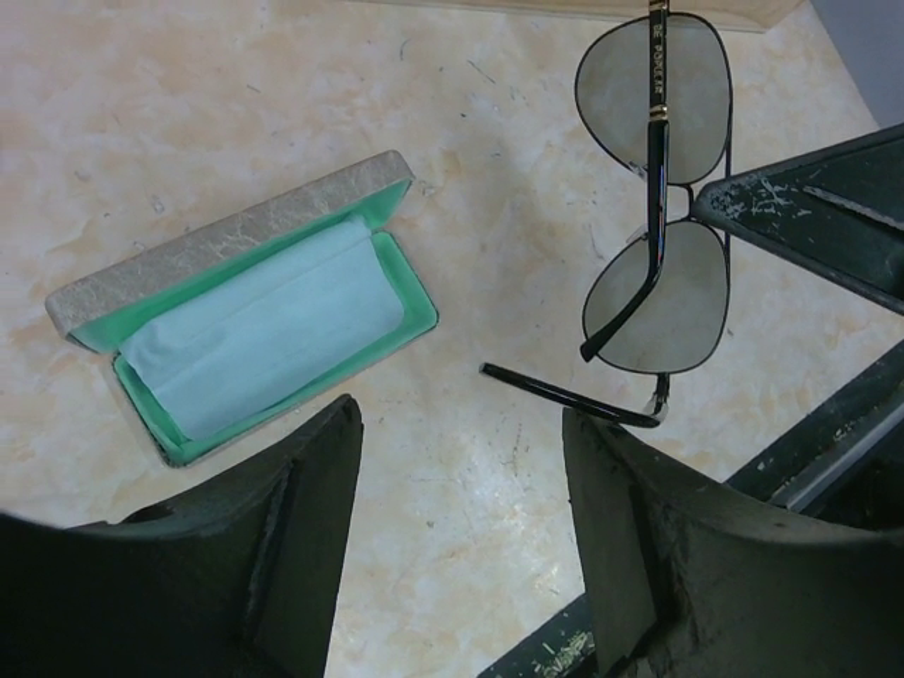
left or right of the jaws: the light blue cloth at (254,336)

Pretty sure it's left.

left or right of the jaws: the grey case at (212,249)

Pretty sure it's left.

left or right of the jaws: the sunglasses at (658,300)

Pretty sure it's right.

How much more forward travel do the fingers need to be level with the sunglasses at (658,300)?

0.066 m from the fingertips.

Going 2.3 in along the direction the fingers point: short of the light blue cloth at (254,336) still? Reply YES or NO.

YES

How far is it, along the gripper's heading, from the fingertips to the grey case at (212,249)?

The grey case at (212,249) is 0.087 m ahead.

